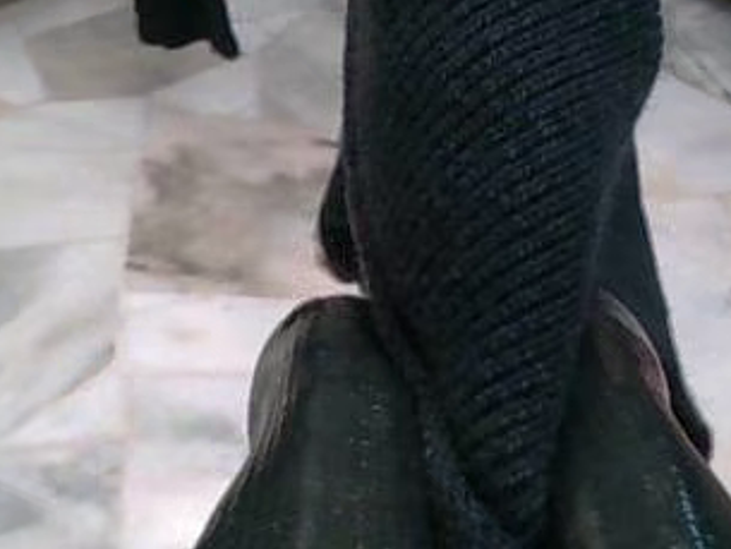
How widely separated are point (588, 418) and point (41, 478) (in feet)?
3.182

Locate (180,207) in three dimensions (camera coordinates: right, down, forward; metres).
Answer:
(-0.229, -0.084, 1.203)

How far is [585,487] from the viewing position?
6.1cm

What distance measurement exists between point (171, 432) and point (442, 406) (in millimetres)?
956

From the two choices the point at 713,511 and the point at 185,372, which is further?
the point at 185,372

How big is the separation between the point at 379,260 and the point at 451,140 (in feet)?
0.035

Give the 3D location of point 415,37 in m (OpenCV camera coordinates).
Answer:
(0.004, -0.017, 0.068)

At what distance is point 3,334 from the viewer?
107.5 cm

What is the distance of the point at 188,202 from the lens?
3.957 feet

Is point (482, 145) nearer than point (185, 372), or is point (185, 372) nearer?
point (482, 145)

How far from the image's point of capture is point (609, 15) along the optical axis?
66mm

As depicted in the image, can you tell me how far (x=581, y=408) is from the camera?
66 mm

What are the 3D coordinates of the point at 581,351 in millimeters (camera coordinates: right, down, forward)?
(16, 6, 71)

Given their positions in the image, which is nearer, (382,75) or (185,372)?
(382,75)

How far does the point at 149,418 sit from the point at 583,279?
97.3 cm

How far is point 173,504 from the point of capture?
3.060ft

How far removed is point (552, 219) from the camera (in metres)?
0.065

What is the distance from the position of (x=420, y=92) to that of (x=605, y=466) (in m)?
0.028

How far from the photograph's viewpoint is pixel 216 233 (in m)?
1.170

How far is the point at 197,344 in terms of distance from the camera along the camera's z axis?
1.060 meters
